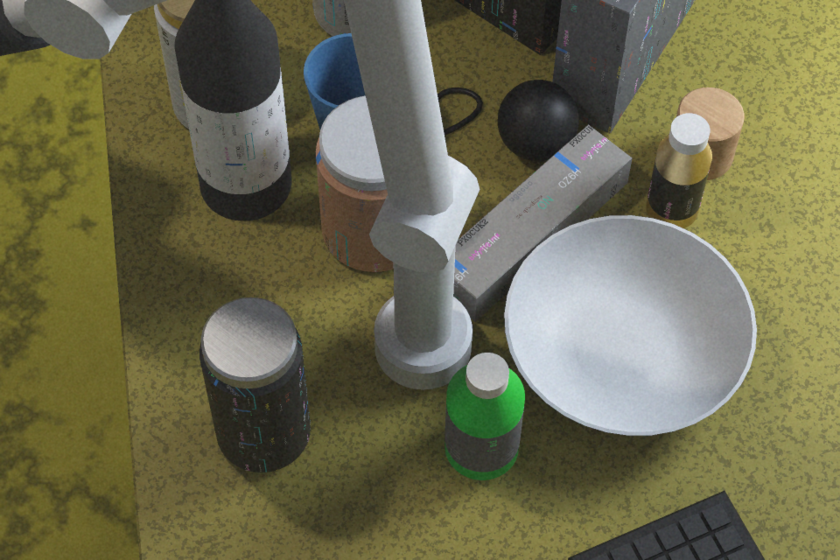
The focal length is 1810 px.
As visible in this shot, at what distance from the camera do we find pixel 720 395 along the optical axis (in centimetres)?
136.2

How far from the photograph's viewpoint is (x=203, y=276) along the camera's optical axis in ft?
4.759

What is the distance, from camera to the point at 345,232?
4.611 ft

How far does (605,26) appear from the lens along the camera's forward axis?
141.2 cm

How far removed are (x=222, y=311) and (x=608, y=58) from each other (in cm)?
39.4

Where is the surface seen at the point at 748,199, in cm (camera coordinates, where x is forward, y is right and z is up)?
(149.0, 27.0, 6.7)

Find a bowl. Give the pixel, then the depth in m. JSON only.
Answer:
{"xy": [630, 325], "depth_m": 1.425}

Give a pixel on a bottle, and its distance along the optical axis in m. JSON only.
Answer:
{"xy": [484, 417], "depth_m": 1.283}

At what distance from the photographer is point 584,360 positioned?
1.409m

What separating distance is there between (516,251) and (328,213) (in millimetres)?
150

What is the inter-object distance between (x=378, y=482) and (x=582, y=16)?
0.396 meters

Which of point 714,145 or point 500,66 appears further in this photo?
point 500,66

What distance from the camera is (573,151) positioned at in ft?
4.812

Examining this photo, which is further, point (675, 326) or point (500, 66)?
point (500, 66)

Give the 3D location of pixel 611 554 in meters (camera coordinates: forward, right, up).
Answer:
(1.314, 0.139, -0.199)

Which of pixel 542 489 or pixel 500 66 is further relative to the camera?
pixel 500 66

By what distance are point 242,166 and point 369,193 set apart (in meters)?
0.117

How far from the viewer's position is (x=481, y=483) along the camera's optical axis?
4.463ft

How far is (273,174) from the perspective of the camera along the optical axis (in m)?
1.438
